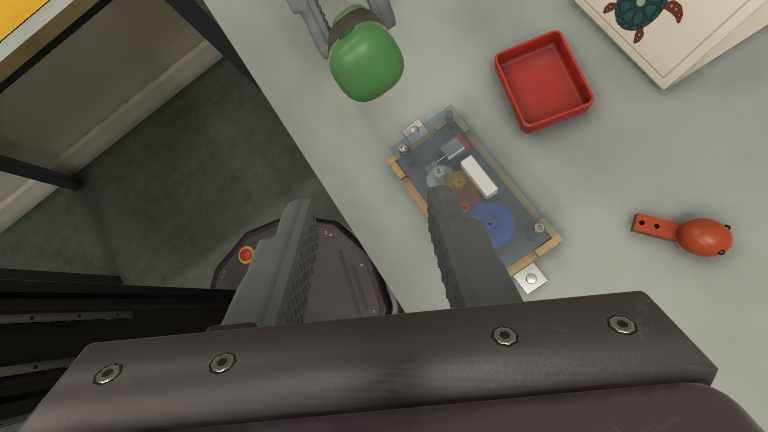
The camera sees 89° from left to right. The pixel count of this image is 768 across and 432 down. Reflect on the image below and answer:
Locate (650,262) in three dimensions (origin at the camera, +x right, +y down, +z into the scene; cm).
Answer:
(24.1, 4.2, 35.5)

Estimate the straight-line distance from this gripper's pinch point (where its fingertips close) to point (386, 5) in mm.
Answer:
133

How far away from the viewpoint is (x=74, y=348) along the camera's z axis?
0.522 metres

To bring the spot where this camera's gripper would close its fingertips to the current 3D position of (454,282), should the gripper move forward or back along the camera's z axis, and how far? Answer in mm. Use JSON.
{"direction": "back", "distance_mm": 57}

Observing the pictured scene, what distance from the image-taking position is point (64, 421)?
0.062 meters

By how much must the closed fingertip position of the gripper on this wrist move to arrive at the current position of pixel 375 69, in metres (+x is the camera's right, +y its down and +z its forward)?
(0.001, -0.062, 0.005)

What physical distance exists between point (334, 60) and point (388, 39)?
0.081 feet

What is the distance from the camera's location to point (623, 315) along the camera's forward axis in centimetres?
7.1

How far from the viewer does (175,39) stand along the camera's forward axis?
141.3cm

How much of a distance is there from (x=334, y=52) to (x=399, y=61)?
0.093 feet

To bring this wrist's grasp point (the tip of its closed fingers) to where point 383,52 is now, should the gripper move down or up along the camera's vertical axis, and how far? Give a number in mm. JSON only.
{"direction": "up", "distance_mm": 69}

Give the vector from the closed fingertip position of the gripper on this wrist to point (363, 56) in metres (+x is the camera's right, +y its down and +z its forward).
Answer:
(-0.004, -0.066, 0.001)

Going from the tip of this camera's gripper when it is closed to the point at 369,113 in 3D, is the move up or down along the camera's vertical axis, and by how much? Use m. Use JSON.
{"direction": "up", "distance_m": 0.118}

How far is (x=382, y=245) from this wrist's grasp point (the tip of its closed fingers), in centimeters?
25.6

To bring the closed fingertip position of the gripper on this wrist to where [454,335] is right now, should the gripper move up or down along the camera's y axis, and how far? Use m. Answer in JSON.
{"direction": "down", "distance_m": 0.023}

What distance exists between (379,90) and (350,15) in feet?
0.170

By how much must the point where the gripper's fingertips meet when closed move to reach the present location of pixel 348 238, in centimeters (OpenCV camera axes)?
(-8.6, 5.9, 84.1)

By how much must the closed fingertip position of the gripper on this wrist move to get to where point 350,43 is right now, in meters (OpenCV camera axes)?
(-0.009, -0.071, 0.001)

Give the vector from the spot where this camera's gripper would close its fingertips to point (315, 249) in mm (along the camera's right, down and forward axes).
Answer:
(-22, 14, -10)

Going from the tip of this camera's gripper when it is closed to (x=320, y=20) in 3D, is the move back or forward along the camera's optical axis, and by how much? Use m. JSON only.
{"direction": "forward", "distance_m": 0.061}
